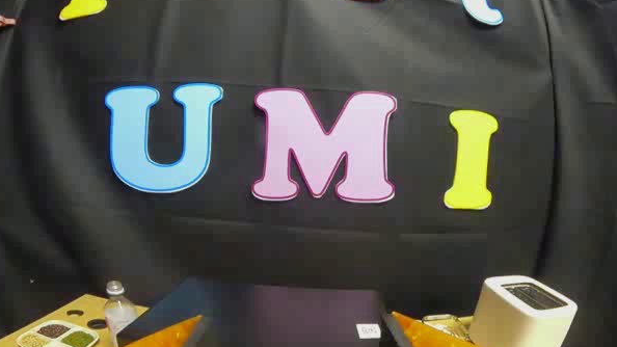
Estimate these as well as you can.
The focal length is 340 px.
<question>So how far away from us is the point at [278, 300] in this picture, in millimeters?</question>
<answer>Roughly 456 mm.</answer>
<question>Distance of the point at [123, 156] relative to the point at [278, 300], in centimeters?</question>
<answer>Roughly 62.0 cm in a straight line.</answer>
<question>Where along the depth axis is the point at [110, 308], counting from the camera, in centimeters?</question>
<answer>Maybe 44.7 cm.</answer>
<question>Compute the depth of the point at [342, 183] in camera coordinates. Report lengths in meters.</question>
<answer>Roughly 0.854 m.</answer>
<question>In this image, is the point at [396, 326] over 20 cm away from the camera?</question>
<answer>no</answer>
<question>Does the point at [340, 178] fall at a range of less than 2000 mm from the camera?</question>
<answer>yes</answer>
